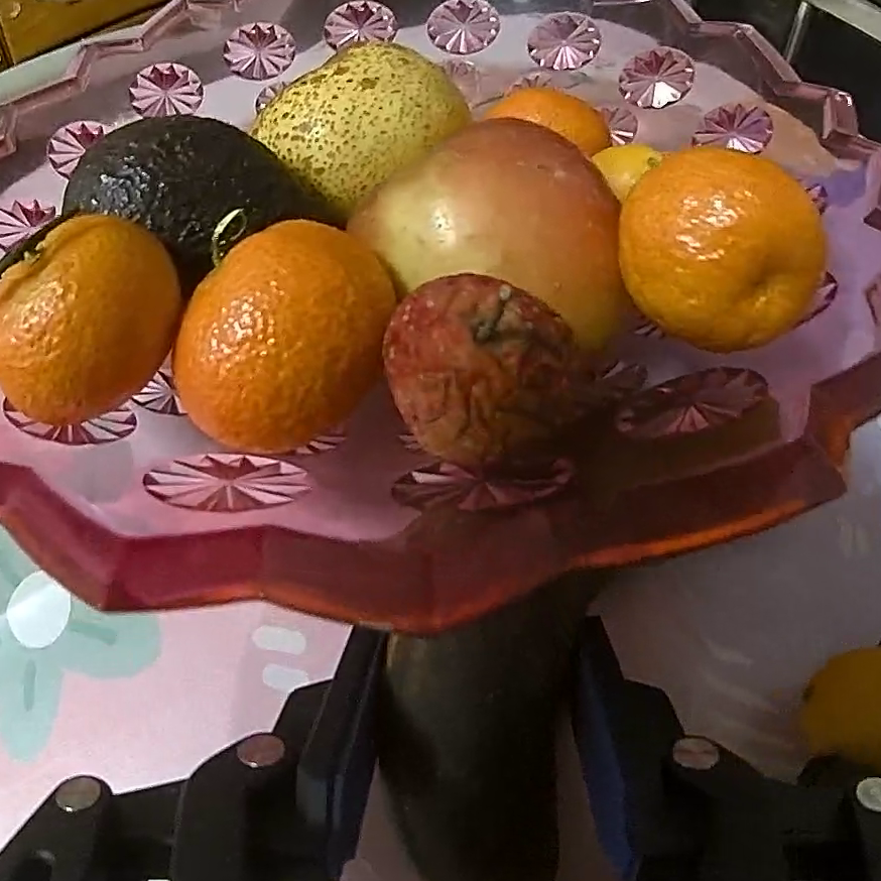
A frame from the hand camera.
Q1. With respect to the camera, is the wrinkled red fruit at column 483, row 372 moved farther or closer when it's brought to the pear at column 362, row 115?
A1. Farther.

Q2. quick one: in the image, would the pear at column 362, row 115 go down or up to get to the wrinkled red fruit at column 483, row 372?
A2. Down.

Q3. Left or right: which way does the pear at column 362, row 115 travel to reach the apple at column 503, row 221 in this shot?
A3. Right.

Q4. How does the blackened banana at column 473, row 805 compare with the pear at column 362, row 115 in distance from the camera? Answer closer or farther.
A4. Closer.

